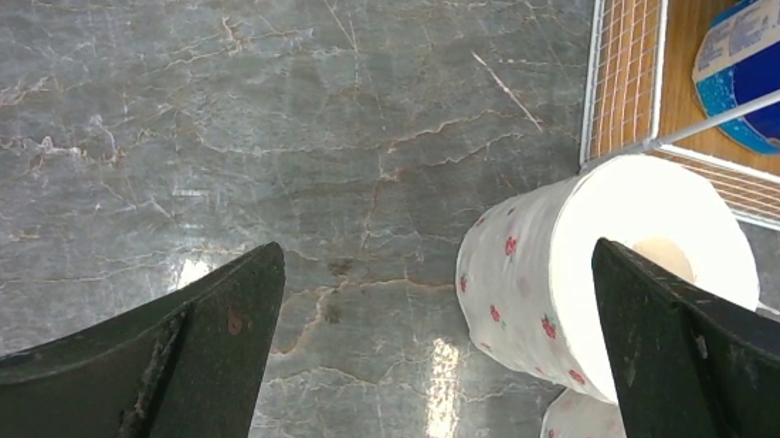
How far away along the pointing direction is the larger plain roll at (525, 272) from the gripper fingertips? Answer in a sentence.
Only counting the approach direction, the larger plain roll at (525, 272) is forward of the fingertip plane by 0.045 metres.
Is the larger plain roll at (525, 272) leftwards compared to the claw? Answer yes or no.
no
